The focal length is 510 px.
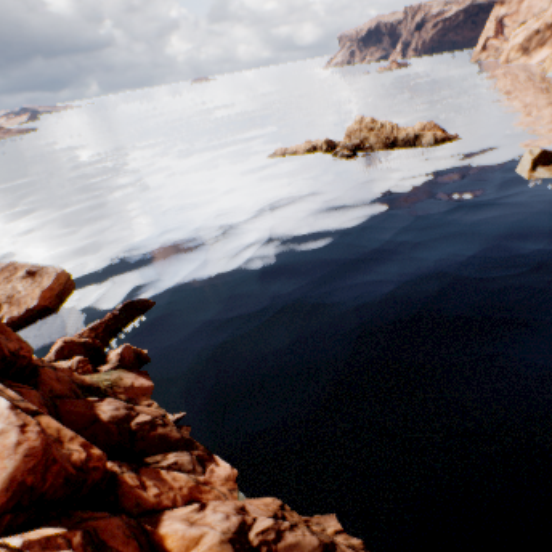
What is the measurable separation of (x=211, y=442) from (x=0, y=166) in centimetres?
8784

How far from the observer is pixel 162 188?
46.1 meters

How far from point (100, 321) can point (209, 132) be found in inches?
2513

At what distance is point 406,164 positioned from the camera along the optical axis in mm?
37299

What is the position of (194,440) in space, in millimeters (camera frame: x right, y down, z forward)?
(-1930, 4028, 12353)

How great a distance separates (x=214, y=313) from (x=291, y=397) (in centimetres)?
707

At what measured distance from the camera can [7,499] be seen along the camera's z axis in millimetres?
6496

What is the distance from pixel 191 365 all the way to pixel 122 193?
111 ft

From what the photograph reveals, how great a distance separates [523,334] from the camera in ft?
46.7

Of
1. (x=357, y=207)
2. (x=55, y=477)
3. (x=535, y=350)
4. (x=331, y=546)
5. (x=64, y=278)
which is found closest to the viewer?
(x=55, y=477)

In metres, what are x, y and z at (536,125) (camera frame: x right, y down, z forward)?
(21.19, -11.99, 41.29)

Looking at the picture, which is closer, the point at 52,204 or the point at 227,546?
the point at 227,546

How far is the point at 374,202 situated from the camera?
29.9 meters

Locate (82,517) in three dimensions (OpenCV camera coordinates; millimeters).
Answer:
(-2633, 3340, 7029)

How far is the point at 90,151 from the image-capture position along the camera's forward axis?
277 feet

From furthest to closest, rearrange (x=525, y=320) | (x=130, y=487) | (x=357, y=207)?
(x=357, y=207) → (x=525, y=320) → (x=130, y=487)

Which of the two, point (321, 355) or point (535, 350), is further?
point (321, 355)

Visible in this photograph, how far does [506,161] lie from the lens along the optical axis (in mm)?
32744

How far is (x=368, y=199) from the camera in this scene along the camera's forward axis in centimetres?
3079

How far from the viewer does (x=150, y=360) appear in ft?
58.0

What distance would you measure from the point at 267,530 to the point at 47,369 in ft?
25.2

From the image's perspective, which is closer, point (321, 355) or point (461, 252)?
point (321, 355)

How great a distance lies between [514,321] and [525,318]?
39 centimetres
